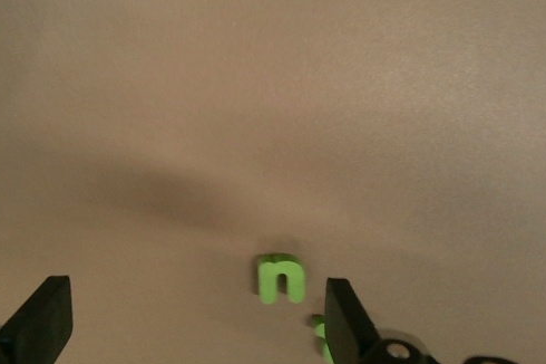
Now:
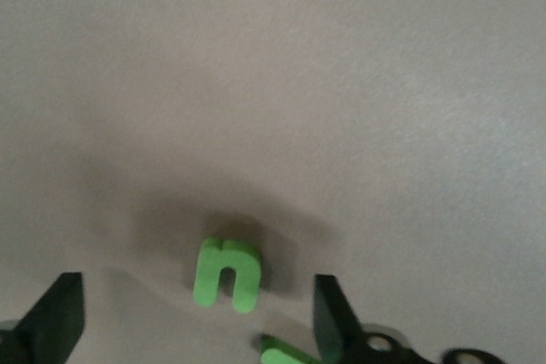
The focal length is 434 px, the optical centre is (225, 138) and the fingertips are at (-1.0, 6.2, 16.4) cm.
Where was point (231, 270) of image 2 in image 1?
[283, 275]
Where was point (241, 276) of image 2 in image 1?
[290, 278]
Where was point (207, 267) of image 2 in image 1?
[266, 276]
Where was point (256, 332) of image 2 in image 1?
[308, 314]
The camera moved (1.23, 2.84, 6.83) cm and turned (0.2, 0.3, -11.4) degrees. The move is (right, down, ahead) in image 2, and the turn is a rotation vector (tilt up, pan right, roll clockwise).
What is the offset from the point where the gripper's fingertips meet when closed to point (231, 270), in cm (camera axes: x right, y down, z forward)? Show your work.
Match in image 1: (283, 275)
Lens distortion: small
Corrected for the turn = (283, 275) rotated by (-0.2, -0.3, 11.4) degrees = (252, 285)
Shift in x = 252 - 231 = 21 px
Pixels from centre = 252 - 225 = 27 px
Depth = (focal length · move right - pixels from centre · move ahead) / shift = (434 · 1.23 - 27 · 6.83) / 21 = (533.82 - 184.41) / 21 = 349.41 / 21 = 16.6 cm
Right of the camera = (x - centre x) · depth / focal length = (231 - 225) · 16.6 / 434 = 0.2 cm
Down from the camera = (y - centre y) · depth / focal length = (270 - 138) · 16.6 / 434 = 5.0 cm
Offset = (right, down, depth) - fingertips = (0.2, 5.0, 16.6) - (-1.0, 6.2, 16.4) = (1.2, -1.2, 0.2) cm
Between the fingers? maybe
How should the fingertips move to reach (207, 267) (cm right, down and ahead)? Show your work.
Match in image 1: (266, 276)
Lens distortion: small
Corrected for the turn = (266, 276) rotated by (-0.2, -0.3, 11.4) degrees = (236, 283)
Shift in x = 236 - 207 = 29 px
Pixels from centre = 236 - 225 = 11 px
Depth = (focal length · move right - pixels from centre · move ahead) / shift = (434 · 1.23 - 11 · 6.83) / 29 = (533.82 - 75.13) / 29 = 458.69 / 29 = 15.8 cm
Right of the camera = (x - centre x) · depth / focal length = (207 - 225) · 15.8 / 434 = -0.7 cm
Down from the camera = (y - centre y) · depth / focal length = (267 - 138) · 15.8 / 434 = 4.7 cm
Offset = (right, down, depth) - fingertips = (-0.7, 4.7, 15.8) - (-1.0, 6.2, 16.4) = (0.3, -1.5, -0.6) cm
Between the fingers? maybe
